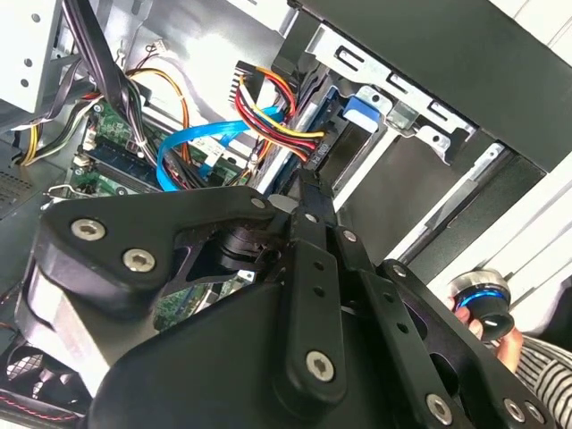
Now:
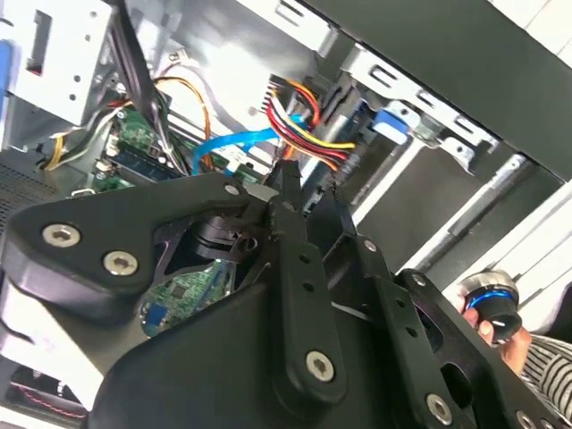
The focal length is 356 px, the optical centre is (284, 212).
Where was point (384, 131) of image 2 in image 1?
[355, 119]
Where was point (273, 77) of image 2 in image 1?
[240, 63]
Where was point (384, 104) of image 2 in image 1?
[356, 90]
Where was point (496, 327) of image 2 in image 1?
[487, 326]
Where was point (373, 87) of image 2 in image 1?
[340, 71]
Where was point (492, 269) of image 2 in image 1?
[482, 267]
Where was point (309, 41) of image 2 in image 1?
[269, 20]
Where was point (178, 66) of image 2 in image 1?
[155, 58]
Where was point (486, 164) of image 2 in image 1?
[464, 154]
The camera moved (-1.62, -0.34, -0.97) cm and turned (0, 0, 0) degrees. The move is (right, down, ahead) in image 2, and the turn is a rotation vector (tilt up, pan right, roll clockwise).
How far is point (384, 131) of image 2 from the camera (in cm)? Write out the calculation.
In image 1: (355, 119)
Lens distortion: small
With the camera's turn undone = (355, 119) rotated by (0, 0, 0) degrees = (355, 119)
Disparity in x = 355 − 384 = -29 px
Pixels from centre = 355 − 284 = 71 px
Depth = (focal length × move right − pixels from centre × move ahead) ÷ disparity = (356 × (-1.62) − 71 × (-0.97)) ÷ (-29) = (-576.72 − (-68.87)) ÷ (-29) = -507.85 ÷ (-29) = 17.5 cm
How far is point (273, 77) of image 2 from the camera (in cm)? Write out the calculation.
In image 1: (240, 63)
Lens distortion: small
With the camera's turn undone = (240, 63) rotated by (0, 0, 0) degrees = (240, 63)
Disparity in x = 240 − 273 = -33 px
Pixels from centre = 240 − 284 = -44 px
Depth = (focal length × move right − pixels from centre × move ahead) ÷ disparity = (356 × (-1.62) − (-44) × (-0.97)) ÷ (-33) = (-576.72 − 42.68) ÷ (-33) = -619.4 ÷ (-33) = 18.8 cm
